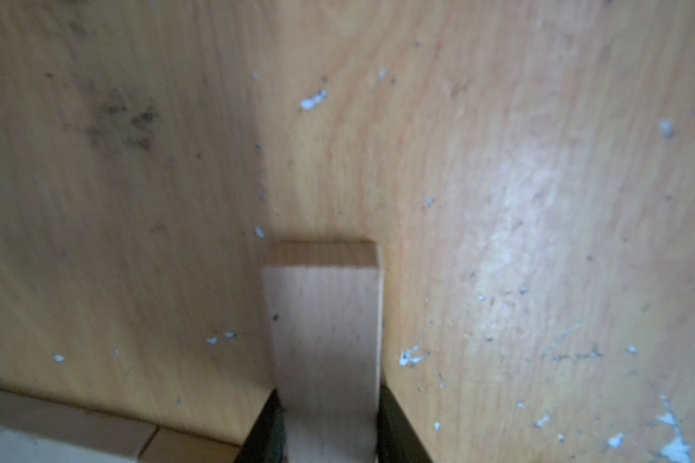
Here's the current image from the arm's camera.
Please report the distance between the lens and the narrow pale plank located at (335,445). Measure in centimeters. No need to be exact. Digits only.
8
